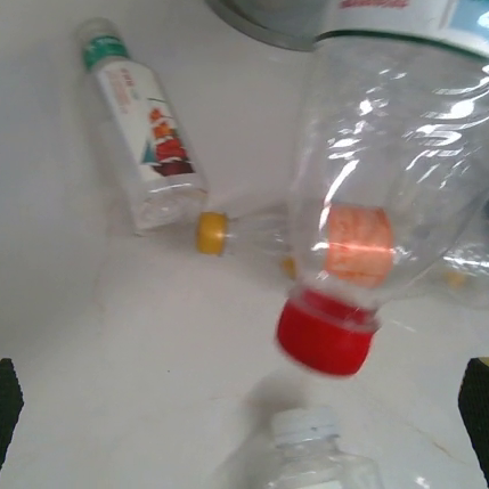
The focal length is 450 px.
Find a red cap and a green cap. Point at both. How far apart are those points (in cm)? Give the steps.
Red cap: at (323, 335), depth ≈ 14.3 cm
Green cap: at (105, 50), depth ≈ 37.2 cm
Offset in the image plane ≈ 22.0 cm
Depth offset = 37.2 - 14.3 = 22.9 cm
Straight-line distance = √(offset in the image plane² + depth offset²) = √(22.0² + 22.9²) = 31.8 cm
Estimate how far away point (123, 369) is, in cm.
29.5
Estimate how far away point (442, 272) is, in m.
0.384
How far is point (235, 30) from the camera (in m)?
0.496
